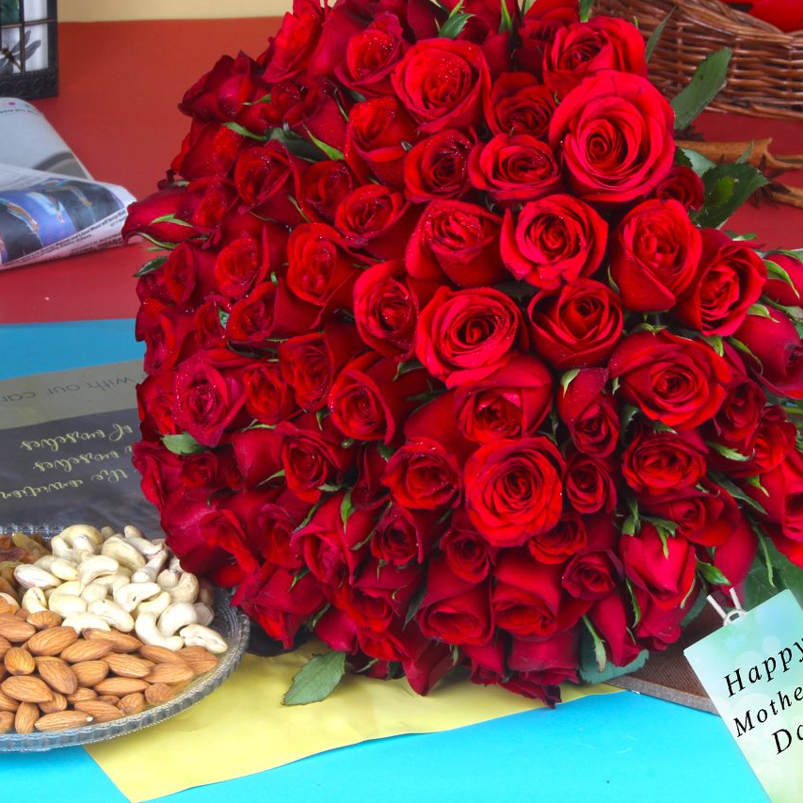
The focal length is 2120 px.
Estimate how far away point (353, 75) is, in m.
0.94
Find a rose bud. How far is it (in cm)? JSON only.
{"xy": [654, 255], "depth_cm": 87.9}
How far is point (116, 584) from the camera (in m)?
1.01
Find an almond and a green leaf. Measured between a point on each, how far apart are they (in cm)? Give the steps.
Almond: pixel (62, 721), depth ≈ 92.6 cm
Green leaf: pixel (701, 88), depth ≈ 99.1 cm
Difference across the image ≈ 40.6 cm
Depth difference = 99.1 − 92.6 = 6.5 cm
Total distance = √(difference across the image² + depth difference²) = √(40.6² + 6.5²) = 41.1 cm
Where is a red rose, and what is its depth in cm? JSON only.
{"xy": [613, 137], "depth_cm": 88.4}
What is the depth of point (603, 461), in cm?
89.4
